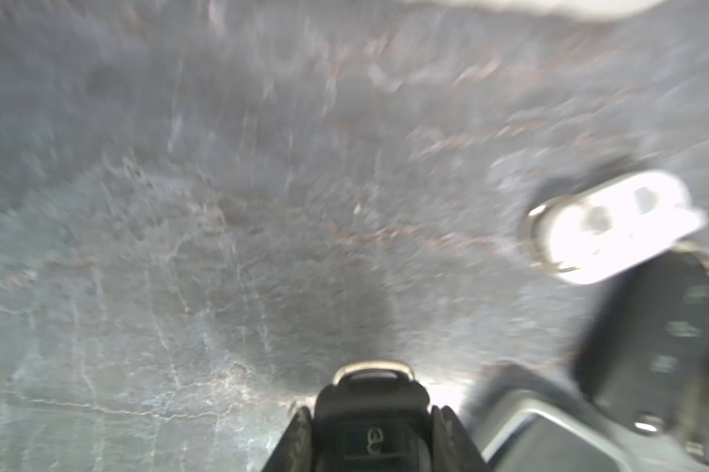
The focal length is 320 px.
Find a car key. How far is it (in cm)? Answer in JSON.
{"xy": [652, 336], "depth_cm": 12.0}
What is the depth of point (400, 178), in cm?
12.0
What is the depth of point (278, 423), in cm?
12.5
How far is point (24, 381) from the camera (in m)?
0.116
